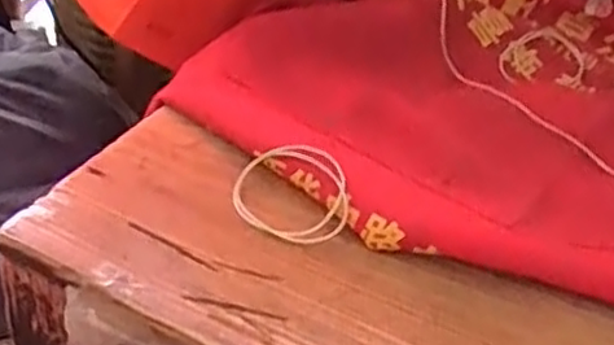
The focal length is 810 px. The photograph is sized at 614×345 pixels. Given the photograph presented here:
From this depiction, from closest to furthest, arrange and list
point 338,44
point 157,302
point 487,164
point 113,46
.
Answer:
point 157,302, point 487,164, point 338,44, point 113,46

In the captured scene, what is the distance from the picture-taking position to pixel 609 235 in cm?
43.9

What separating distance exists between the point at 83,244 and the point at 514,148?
0.832 feet

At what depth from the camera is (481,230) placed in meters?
0.426

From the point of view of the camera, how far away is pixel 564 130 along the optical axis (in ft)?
1.632

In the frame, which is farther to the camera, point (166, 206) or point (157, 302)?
point (166, 206)

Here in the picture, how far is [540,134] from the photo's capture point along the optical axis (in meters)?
0.494

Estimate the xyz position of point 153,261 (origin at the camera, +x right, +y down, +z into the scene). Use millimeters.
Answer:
(-77, 44, 404)

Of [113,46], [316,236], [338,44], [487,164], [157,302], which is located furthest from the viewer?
[113,46]

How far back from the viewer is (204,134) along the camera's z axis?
480 millimetres

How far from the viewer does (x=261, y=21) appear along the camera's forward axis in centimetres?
55.1

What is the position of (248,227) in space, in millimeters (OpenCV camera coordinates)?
(-31, 29, 429)

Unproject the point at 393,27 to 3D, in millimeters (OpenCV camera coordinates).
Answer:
(58, -98, 554)

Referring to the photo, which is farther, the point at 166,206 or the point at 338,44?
the point at 338,44

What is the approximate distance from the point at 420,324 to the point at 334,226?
2.76 inches

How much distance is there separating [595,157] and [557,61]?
0.112 meters

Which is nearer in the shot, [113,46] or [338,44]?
[338,44]

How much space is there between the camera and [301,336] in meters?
0.378

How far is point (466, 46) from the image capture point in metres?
0.561

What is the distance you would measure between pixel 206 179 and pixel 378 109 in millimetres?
118

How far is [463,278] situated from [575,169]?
0.114 m

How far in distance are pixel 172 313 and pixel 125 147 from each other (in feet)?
0.403

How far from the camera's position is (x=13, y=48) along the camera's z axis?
2.686 feet
